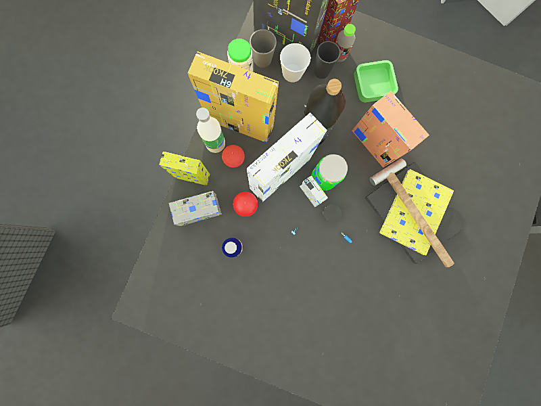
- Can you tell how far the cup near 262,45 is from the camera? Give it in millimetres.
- ~1027 mm.
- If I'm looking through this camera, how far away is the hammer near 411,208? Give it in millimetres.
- ~951 mm.
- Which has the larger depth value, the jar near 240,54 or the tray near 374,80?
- The tray.
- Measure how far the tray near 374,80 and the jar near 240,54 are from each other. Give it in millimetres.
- ~439 mm.
